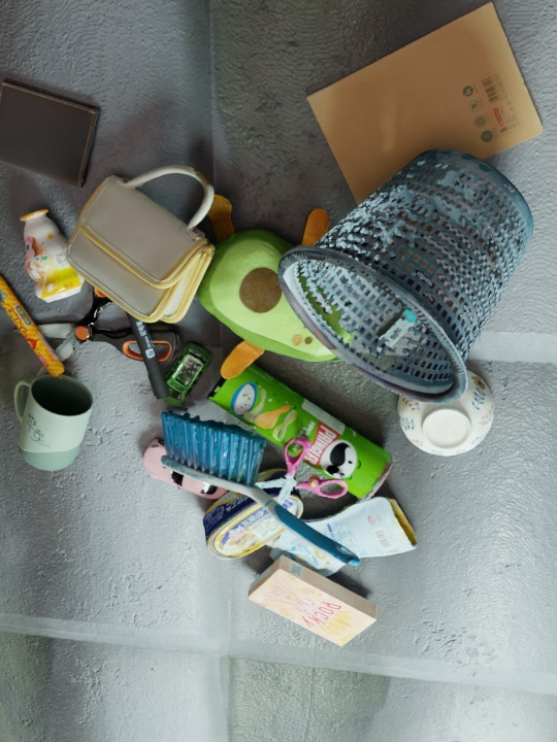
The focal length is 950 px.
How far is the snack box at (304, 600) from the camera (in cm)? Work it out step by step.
Opposite edges: (262, 574), (365, 629)
True size across the line of sight ≈ 16.0 cm
Size in pixels = √((365 - 262)² + (629 - 574)²) = 117 px
Distance from the camera = focal length × true size / size in pixels = 950 × 16.0 / 117 = 129.9 cm
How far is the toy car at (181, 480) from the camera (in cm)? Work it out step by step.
Opposite edges: (147, 446), (216, 499)
True size across the line of sight ≈ 11.6 cm
Size in pixels = √((216 - 147)² + (499 - 446)²) = 87 px
Distance from the camera = focal length × true size / size in pixels = 950 × 11.6 / 87 = 126.7 cm
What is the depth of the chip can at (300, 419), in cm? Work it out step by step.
Opposite edges: (226, 380), (383, 483)
True size across the line of sight ≈ 23.2 cm
Size in pixels = √((383 - 226)² + (483 - 380)²) = 188 px
Distance from the camera = focal length × true size / size in pixels = 950 × 23.2 / 188 = 117.2 cm
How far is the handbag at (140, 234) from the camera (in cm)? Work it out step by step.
Opposite edges: (168, 165), (168, 323)
True size across the line of sight ≈ 18.0 cm
Size in pixels = 323 - 165 = 158 px
Distance from the camera = focal length × true size / size in pixels = 950 × 18.0 / 158 = 108.2 cm
